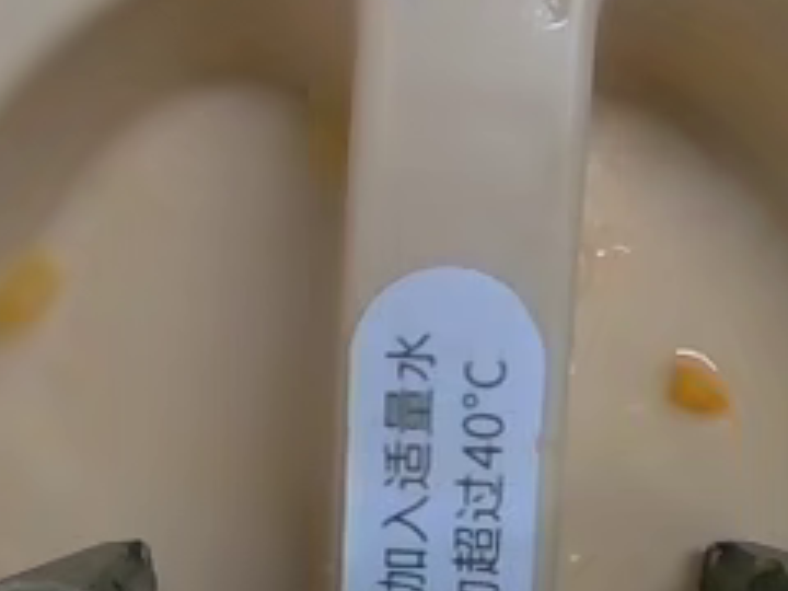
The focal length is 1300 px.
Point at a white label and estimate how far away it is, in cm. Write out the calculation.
Position in the image: (451, 379)
Endpoints: (345, 562), (532, 570)
Size in the image = sqrt((532 - 345)**2 + (570 - 562)**2) = 187 px
Actual size ~ 1.2 cm
Depth = focal length * actual size / size in the image = 1300 * 1.2 / 187 = 8.3 cm
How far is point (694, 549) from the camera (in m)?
0.10
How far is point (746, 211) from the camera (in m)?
0.10
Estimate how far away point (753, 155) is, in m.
0.09
